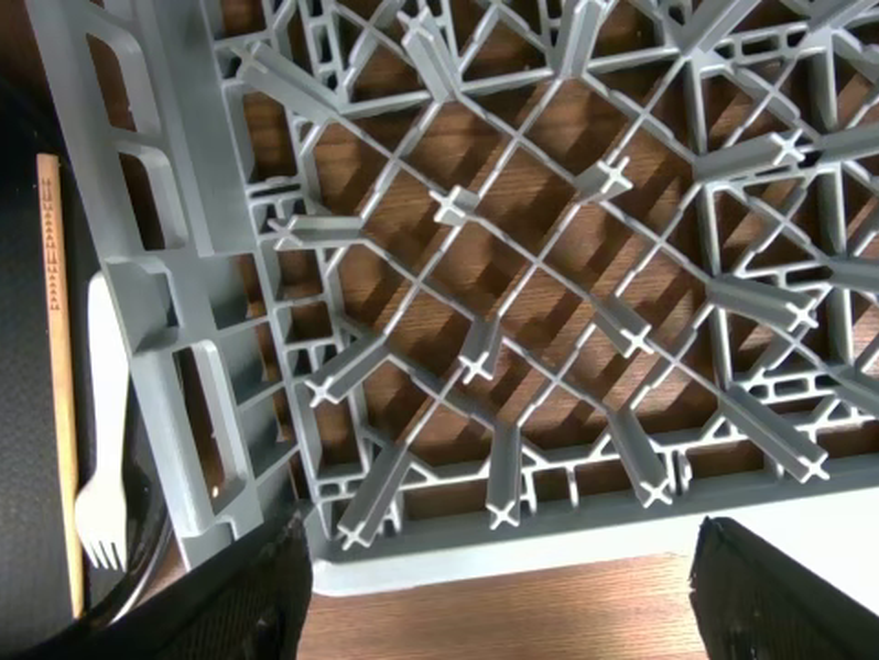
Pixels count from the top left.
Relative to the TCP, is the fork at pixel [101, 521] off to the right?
Nope.
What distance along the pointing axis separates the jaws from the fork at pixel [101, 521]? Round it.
16 cm.
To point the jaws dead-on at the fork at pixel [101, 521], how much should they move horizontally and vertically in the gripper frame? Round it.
Left 21 cm, then down 15 cm.
